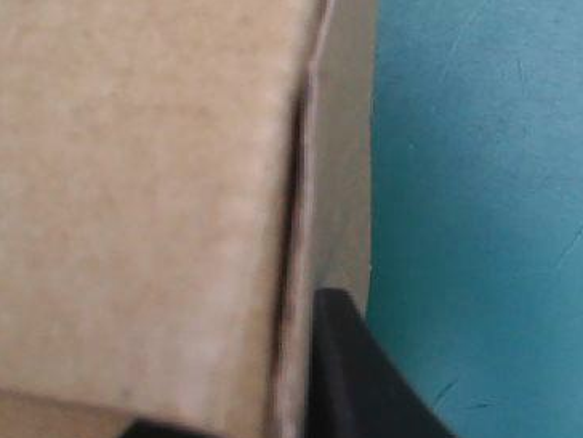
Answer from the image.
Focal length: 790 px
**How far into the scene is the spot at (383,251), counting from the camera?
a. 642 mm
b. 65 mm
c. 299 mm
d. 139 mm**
c

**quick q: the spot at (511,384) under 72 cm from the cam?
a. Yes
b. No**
a

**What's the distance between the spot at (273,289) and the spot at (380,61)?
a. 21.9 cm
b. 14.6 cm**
a

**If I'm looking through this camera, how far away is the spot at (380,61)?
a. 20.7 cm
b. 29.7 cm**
b

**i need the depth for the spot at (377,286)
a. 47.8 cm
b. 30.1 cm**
b

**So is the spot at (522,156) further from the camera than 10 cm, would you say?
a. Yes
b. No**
a

